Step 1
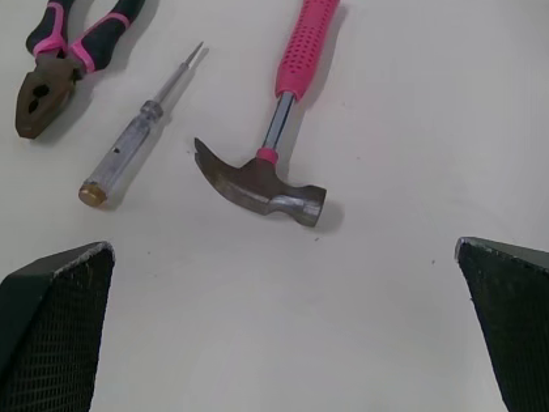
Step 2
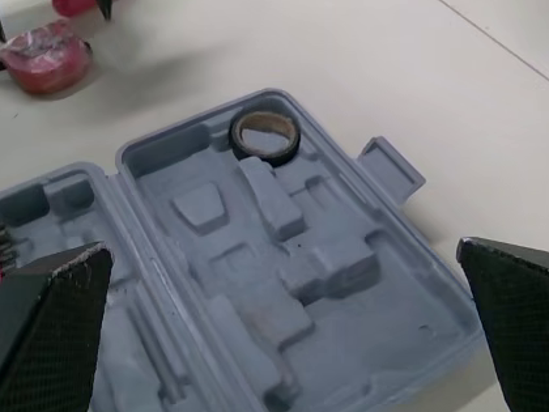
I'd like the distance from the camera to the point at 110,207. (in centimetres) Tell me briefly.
28.1 centimeters or so.
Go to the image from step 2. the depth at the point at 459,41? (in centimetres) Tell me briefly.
The camera is 40.5 centimeters from the point at 459,41.
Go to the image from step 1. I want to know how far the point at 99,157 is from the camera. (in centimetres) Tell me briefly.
I'd estimate 26.1 centimeters.
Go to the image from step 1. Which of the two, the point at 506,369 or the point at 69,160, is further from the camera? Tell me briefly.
The point at 69,160.
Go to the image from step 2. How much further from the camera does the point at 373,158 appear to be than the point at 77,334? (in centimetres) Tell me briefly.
The point at 373,158 is farther by 21.5 centimeters.
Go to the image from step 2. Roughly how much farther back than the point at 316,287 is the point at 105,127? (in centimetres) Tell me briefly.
Close to 7.8 centimeters.
